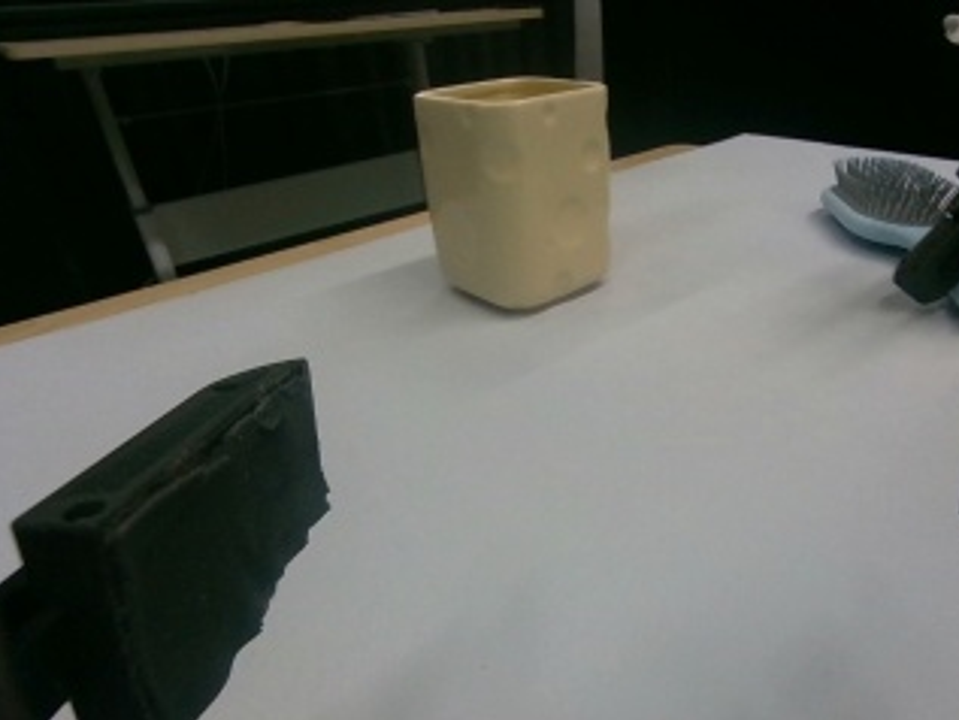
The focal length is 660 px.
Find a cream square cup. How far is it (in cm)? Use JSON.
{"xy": [515, 158], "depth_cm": 32.0}
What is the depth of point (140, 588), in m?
0.06
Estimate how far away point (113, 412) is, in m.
0.29
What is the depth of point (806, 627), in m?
0.18
